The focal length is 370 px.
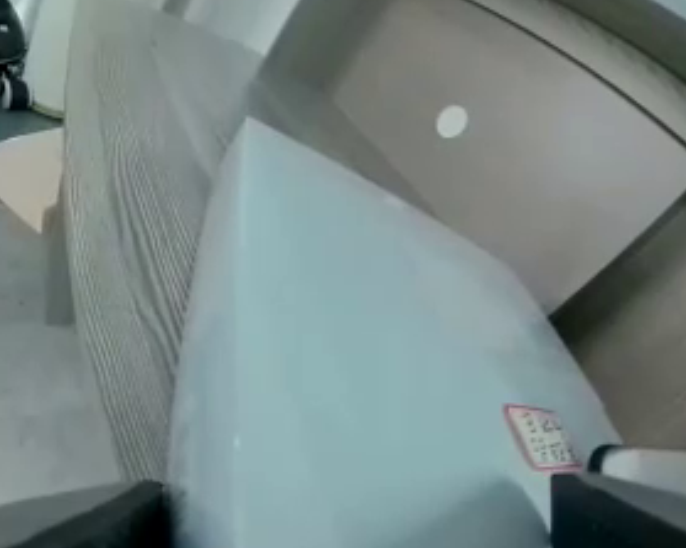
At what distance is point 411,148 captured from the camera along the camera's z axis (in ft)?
1.850

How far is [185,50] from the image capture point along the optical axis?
17.40 inches

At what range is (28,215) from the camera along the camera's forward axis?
0.597 meters

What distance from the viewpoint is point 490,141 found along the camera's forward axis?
0.476m

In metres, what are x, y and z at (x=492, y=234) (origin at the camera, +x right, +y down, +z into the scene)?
(0.198, -0.055, 0.471)

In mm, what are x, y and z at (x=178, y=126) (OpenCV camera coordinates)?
(-132, -120, 281)

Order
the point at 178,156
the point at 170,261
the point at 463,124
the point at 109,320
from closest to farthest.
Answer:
the point at 109,320 < the point at 170,261 < the point at 178,156 < the point at 463,124

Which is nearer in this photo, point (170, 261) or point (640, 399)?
point (170, 261)

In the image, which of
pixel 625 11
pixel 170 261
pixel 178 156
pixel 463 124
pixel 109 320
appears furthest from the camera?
pixel 463 124

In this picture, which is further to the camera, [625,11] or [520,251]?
[520,251]

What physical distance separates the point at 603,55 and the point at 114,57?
538 millimetres

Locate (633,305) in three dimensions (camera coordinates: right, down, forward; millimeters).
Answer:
(317, 29, 340)

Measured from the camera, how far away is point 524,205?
44.2 cm

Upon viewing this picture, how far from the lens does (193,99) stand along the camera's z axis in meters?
0.336

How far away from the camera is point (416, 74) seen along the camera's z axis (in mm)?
558

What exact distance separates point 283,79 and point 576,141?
47.3 cm

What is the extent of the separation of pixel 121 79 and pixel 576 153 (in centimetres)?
48.9

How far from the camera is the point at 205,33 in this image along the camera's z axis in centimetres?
57.5

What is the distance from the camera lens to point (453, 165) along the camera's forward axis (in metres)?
0.513

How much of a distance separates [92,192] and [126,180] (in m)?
0.026

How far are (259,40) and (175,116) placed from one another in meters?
0.750

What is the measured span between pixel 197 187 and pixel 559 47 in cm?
46.8

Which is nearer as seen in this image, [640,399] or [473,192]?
[640,399]
